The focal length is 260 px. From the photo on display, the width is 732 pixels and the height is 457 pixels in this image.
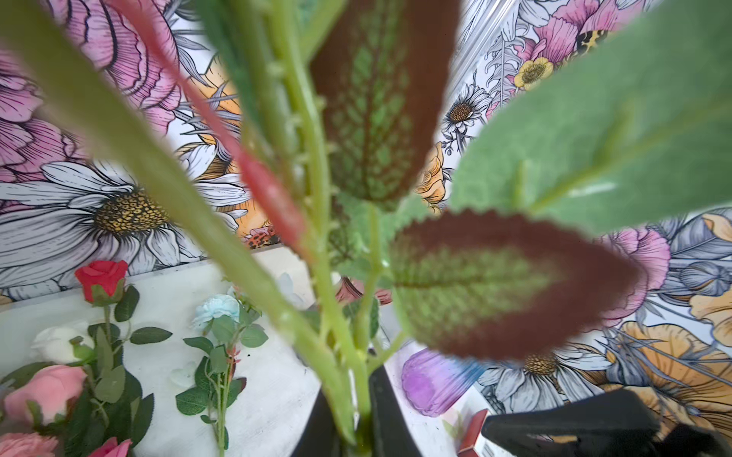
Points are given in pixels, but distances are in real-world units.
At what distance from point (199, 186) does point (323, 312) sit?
1.388 ft

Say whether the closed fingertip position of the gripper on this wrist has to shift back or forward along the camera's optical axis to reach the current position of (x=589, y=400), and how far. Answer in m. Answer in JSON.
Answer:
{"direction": "forward", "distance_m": 0.048}

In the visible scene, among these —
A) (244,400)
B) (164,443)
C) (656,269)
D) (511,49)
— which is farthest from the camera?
(511,49)

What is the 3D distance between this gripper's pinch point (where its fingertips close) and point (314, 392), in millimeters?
417

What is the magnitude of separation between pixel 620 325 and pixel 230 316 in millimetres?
706

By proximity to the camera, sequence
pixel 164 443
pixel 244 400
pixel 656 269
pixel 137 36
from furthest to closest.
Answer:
pixel 656 269 → pixel 244 400 → pixel 164 443 → pixel 137 36

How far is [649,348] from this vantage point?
0.466 meters

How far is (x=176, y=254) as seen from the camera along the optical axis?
0.479 m

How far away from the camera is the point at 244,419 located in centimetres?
36.9

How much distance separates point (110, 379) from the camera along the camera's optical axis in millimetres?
320

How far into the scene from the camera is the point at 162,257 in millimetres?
464

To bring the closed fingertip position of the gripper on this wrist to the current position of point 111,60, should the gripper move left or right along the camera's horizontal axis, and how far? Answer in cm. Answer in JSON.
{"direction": "left", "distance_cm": 24.8}

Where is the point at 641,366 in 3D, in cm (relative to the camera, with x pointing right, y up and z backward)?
(52.5, -25.2, -47.4)

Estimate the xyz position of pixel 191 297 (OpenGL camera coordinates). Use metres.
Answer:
(-0.295, -0.126, -0.455)

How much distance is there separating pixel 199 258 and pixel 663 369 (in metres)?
0.888

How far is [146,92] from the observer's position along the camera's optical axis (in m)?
0.292

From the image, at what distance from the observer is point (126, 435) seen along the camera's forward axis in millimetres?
298

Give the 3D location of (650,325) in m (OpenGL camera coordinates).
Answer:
(0.527, -0.176, -0.461)

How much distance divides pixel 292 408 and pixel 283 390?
2.9 centimetres

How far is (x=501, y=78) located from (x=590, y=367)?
600mm

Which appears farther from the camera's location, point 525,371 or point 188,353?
point 525,371

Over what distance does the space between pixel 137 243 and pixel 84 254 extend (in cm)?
6.1

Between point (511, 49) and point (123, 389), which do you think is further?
point (511, 49)

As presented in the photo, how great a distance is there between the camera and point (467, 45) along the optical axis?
0.577 meters

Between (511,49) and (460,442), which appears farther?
(511,49)

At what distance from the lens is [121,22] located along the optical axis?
0.803ft

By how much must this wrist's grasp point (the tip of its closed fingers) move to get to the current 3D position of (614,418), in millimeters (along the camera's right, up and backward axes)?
(135, -47, -40)
